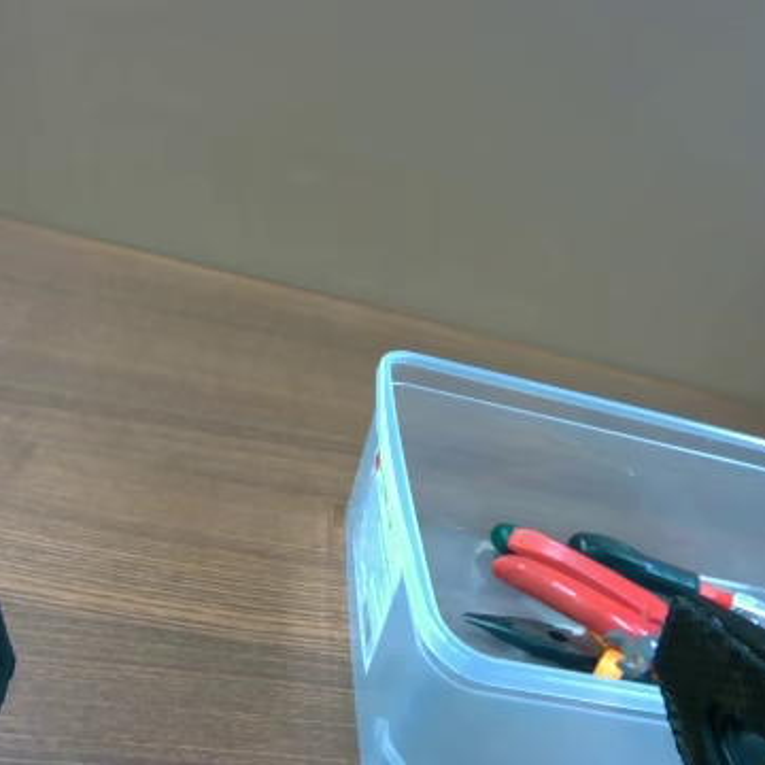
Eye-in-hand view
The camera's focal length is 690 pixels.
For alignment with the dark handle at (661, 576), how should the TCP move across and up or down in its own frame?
173 mm to the right, 183 mm down.
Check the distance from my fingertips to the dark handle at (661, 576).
331 mm.
